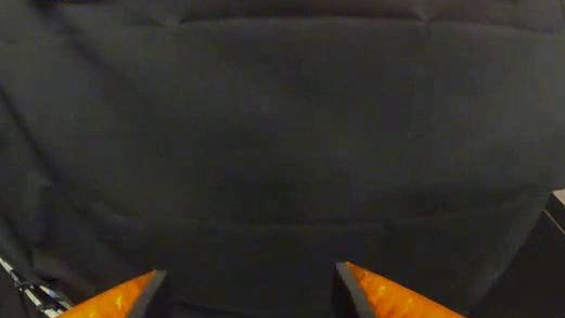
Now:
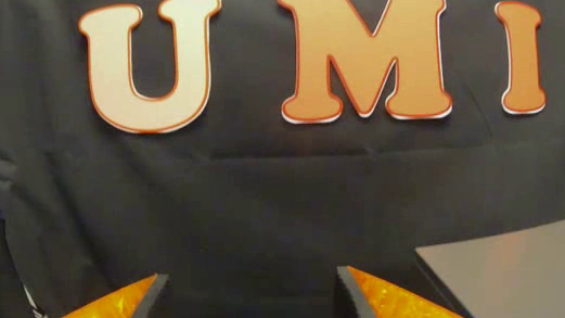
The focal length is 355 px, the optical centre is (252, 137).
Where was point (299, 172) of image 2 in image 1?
[319, 44]
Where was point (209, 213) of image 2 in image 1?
[186, 108]
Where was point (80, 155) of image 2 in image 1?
[13, 45]
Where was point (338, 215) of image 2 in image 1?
[374, 111]
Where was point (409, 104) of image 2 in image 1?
out of view
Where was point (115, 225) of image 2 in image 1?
[65, 133]
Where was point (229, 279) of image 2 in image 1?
[220, 199]
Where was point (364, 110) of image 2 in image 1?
out of view
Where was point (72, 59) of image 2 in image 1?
out of view
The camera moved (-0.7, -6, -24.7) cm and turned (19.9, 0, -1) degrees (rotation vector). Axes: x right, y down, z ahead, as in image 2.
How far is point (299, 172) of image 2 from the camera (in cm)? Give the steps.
Match in image 1: (319, 44)
Lens distortion: too large to triangulate
Depth by eye ≈ 73.4 cm
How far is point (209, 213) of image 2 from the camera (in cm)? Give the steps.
Match in image 1: (186, 108)
Lens distortion: too large to triangulate
Depth by eye ≈ 76.2 cm
